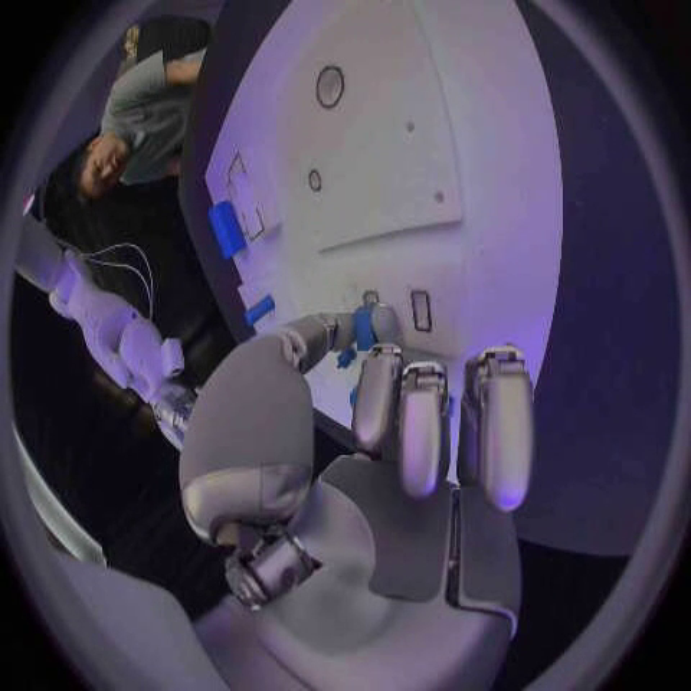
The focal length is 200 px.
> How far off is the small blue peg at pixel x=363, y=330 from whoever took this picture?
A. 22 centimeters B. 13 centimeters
B. 13 centimeters
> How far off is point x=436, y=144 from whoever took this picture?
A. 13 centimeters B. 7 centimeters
B. 7 centimeters
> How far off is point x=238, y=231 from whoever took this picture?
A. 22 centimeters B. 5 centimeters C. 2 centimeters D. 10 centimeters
A. 22 centimeters
